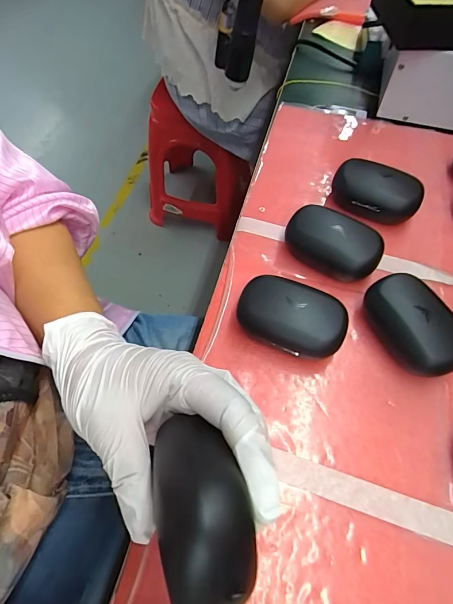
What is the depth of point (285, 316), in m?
0.28
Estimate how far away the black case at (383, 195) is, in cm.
36.9
